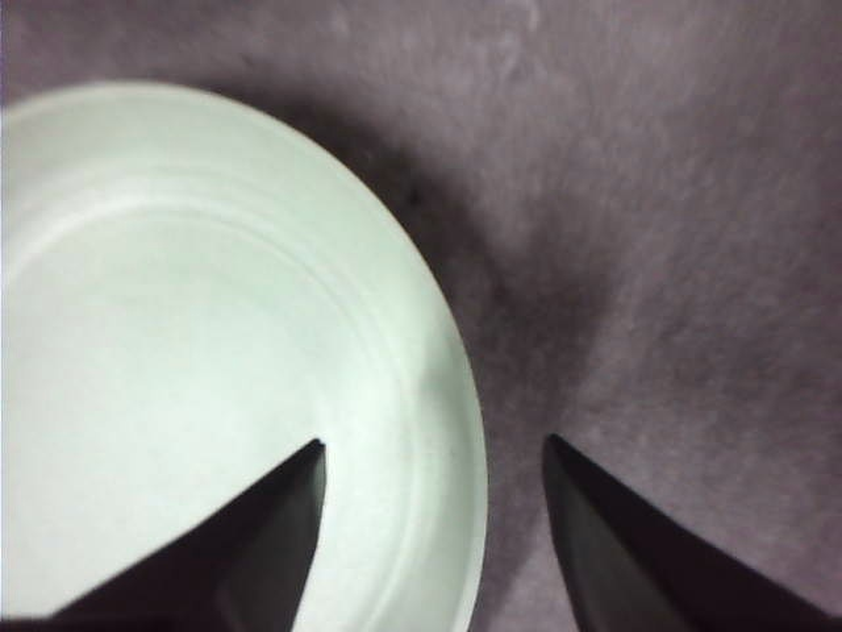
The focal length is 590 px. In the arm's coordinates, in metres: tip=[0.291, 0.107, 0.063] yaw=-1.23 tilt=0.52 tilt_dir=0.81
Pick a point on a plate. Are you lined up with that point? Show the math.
Plate: pixel (217, 302)
Spot straight below the gripper: (454, 445)
Gap right in the picture ≈ -0.074 m
Gap up in the picture ≈ 0.037 m
Picture right, in the arm's axes = (cos(yaw), sin(yaw)) = (cos(-1.23), sin(-1.23)) = (0.334, -0.942)
Picture up, in the arm's axes = (-sin(yaw), cos(yaw)) = (0.942, 0.334)
Move = gap right × picture right + gap up × picture up = -0.074 × (0.334, -0.942) + 0.037 × (0.942, 0.334) = (0.010, 0.082) m
Target = tip + move = (0.291, 0.107) + (0.010, 0.082) = (0.301, 0.189) m
Distance to move = √(0.010² + 0.082²) = 0.083 m
Lined up (within 0.02 m)? 0.083 ≥ 0.02, so no
